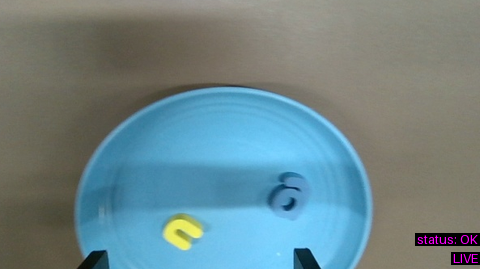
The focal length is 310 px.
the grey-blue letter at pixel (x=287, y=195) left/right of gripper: Right.
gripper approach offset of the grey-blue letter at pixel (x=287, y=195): 2.3 inches.
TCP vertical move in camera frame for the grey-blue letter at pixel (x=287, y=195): Up.
